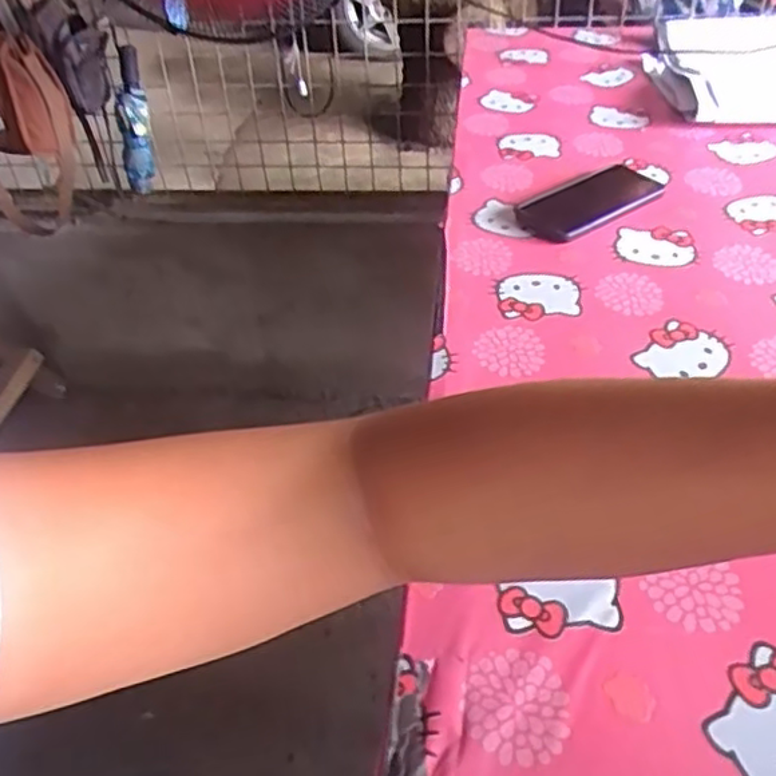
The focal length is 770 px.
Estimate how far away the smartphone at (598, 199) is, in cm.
84.8
